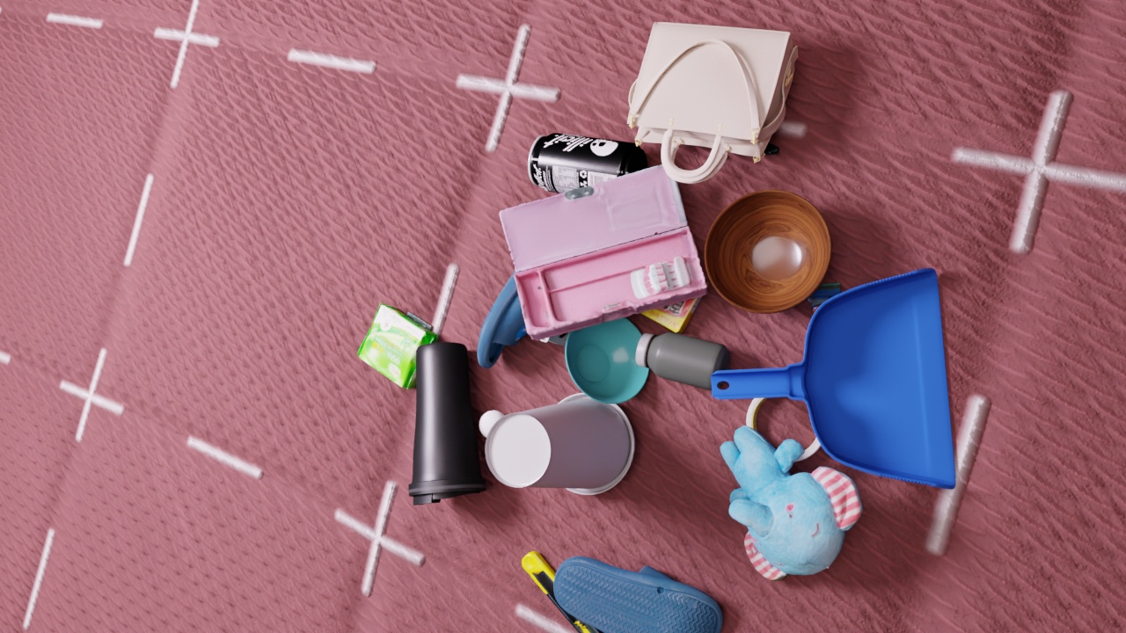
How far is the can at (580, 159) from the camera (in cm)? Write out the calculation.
Edge pixels: (529, 153), (646, 168)
Physical size parallel to the image plane ≈ 15.9 cm
Size in pixels = √((646 − 529)² + (168 − 153)²) = 118 px
Focal length ≈ 810 px
Distance from the camera = focal length × physical size ÷ size in pixels = 810 × 15.9 ÷ 118 = 109.1 cm
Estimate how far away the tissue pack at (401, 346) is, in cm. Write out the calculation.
Edge pixels: (412, 314), (383, 375)
Physical size parallel to the image plane ≈ 10.2 cm
Size in pixels = √((412 − 383)² + (375 − 314)²) = 68 px
Distance from the camera = focal length × physical size ÷ size in pixels = 810 × 10.2 ÷ 68 = 121.5 cm
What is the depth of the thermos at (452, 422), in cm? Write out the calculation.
Edge pixels: (426, 344), (448, 498)
Physical size parallel to the image plane ≈ 21.7 cm
Size in pixels = √((448 − 426)² + (498 − 344)²) = 156 px
Distance from the camera = focal length × physical size ÷ size in pixels = 810 × 21.7 ÷ 156 = 112.7 cm
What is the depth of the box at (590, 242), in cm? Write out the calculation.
Edge pixels: (514, 280), (691, 231)
Physical size parallel to the image plane ≈ 23.2 cm
Size in pixels = √((691 − 514)² + (280 − 231)²) = 184 px
Distance from the camera = focal length × physical size ÷ size in pixels = 810 × 23.2 ÷ 184 = 102.1 cm
